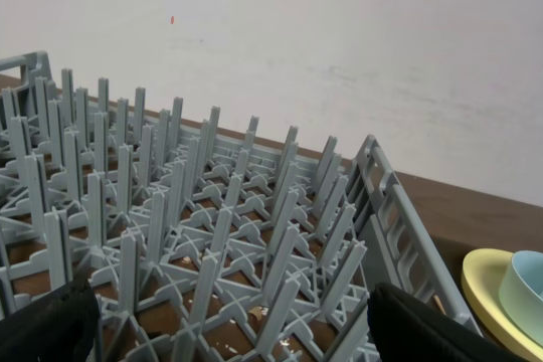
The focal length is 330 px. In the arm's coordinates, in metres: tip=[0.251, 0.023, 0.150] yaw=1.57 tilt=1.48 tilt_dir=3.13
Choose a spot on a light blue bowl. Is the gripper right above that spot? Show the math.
Light blue bowl: at (522, 291)
Where the gripper would land: below the picture
Error right in the picture ≈ 0.315 m
Error up in the picture ≈ 0.152 m
Picture right, in the arm's axes = (cos(yaw), sin(yaw)) = (cos(1.57), sin(1.57)) = (0.001, 1.000)
Picture up, in the arm's axes = (-sin(yaw), cos(yaw)) = (-1.000, 0.001)
Move = error right * picture right + error up * picture up = 0.315 * (0.001, 1.000) + 0.152 * (-1.000, 0.001) = (-0.152, 0.315) m
Goal = tip + move = (0.251, 0.023) + (-0.152, 0.315) = (0.099, 0.338) m
Length of the move = sqrt((-0.152)^2 + 0.315^2) = 0.350 m
Lined up (within 0.02 m)? 0.350 >= 0.02, so no
